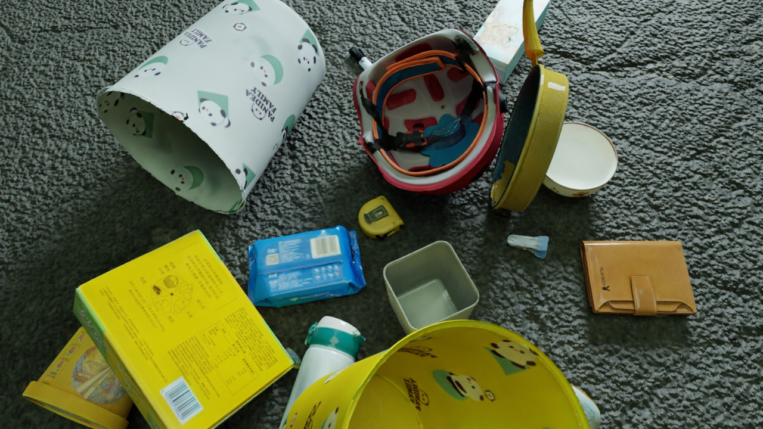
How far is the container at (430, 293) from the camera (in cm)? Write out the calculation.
Edges: (391, 307), (467, 272)
Real size ≈ 10.4 cm
Apparent size = √((467 - 391)² + (307 - 272)²) = 84 px
Focal length ≈ 550 px
Distance = focal length × real size / apparent size = 550 × 10.4 / 84 = 68.1 cm
